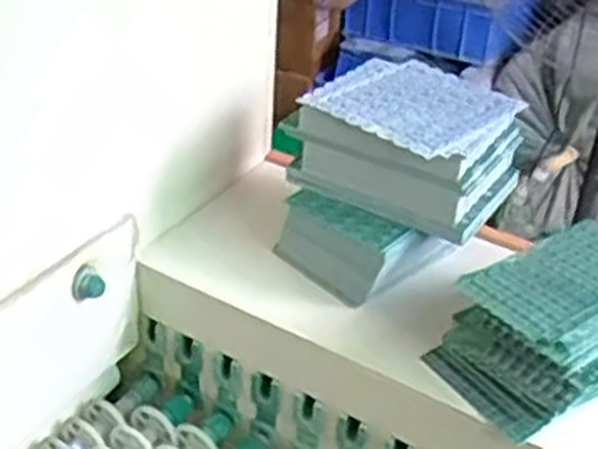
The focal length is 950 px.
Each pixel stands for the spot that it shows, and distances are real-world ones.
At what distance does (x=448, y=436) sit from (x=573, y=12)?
219.5 cm

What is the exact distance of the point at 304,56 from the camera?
2855mm

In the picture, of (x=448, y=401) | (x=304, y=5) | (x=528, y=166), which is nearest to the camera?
(x=448, y=401)

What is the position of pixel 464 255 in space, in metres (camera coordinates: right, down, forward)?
(0.128, 0.024, 0.744)

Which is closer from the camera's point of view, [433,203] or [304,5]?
[433,203]

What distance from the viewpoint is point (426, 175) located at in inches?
24.71

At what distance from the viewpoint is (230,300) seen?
26.74 inches

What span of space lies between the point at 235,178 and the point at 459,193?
9.53 inches

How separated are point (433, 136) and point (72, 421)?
1.115 ft

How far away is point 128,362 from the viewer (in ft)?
2.527

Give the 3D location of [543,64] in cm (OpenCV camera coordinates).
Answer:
(65.4, -42.9, 259.1)

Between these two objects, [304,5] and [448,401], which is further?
[304,5]

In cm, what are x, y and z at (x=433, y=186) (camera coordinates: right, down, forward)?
(8.8, -2.5, 63.1)

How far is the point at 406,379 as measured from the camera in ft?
2.035

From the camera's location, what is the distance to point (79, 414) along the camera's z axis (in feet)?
2.359

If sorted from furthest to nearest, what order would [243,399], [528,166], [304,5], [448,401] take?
[304,5]
[528,166]
[243,399]
[448,401]

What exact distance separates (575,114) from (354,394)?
206.0 cm

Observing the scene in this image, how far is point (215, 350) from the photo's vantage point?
0.707 metres

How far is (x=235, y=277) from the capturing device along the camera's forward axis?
0.704m

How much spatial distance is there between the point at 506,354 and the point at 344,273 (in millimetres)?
133

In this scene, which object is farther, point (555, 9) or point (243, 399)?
point (555, 9)

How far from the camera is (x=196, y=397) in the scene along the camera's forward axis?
74.1 centimetres

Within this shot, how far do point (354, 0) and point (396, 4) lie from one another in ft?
0.423
